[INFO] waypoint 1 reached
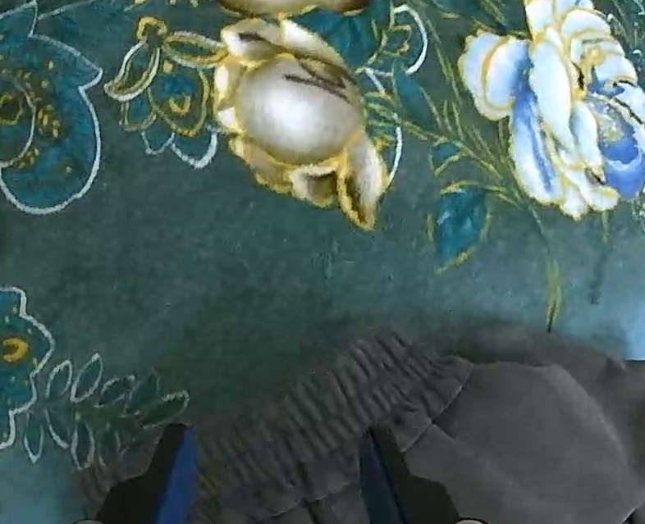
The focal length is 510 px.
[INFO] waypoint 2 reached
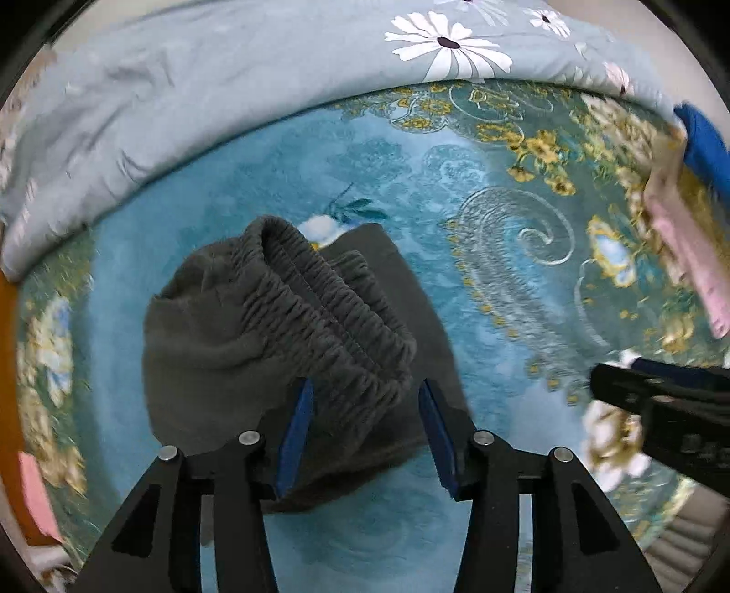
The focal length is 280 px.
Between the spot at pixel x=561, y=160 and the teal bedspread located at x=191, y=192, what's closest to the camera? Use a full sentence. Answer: In the comparison between the spot at pixel x=561, y=160 and the teal bedspread located at x=191, y=192, the closer to the camera is the spot at pixel x=561, y=160.
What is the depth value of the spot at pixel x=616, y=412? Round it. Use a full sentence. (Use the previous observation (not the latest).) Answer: Measured from the camera, the spot at pixel x=616, y=412 is 24cm away.
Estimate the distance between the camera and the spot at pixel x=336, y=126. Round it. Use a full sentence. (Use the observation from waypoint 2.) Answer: From where the picture was taken, the spot at pixel x=336, y=126 is about 29cm away.
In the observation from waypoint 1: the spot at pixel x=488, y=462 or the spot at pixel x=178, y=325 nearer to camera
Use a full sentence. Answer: Weighing the spot at pixel x=488, y=462 against the spot at pixel x=178, y=325 for camera distance, the nearer is the spot at pixel x=488, y=462.
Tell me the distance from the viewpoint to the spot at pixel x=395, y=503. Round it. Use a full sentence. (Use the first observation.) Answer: The distance from the camera to the spot at pixel x=395, y=503 is 9cm.
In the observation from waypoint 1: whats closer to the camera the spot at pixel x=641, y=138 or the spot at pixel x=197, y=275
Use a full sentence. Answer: Between the spot at pixel x=197, y=275 and the spot at pixel x=641, y=138, the nearer to the camera turns out to be the spot at pixel x=197, y=275.
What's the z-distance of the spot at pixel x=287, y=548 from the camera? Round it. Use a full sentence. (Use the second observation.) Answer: Along the camera's viewing axis, the spot at pixel x=287, y=548 is 21cm out.
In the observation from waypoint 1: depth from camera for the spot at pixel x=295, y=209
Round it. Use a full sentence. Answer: In camera coordinates, the spot at pixel x=295, y=209 has a depth of 25cm.
